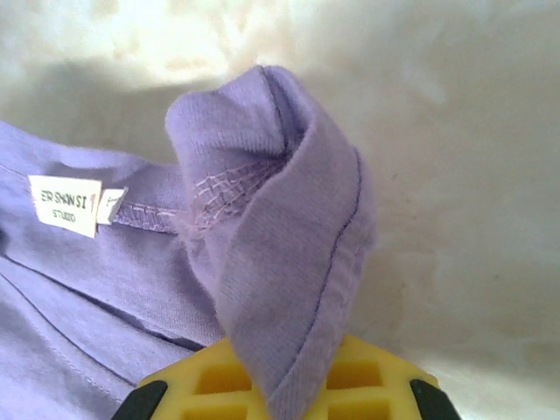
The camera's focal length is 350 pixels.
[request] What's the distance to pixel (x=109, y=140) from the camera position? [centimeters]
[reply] approx. 17.4 cm
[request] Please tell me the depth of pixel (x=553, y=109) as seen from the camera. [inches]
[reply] approx. 3.7 in
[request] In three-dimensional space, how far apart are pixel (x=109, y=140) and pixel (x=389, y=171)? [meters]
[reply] approx. 0.139 m
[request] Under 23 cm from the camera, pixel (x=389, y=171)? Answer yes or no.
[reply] yes
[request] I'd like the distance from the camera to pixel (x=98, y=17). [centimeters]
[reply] approx. 17.7 cm
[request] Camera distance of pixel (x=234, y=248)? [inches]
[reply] approx. 2.8 in
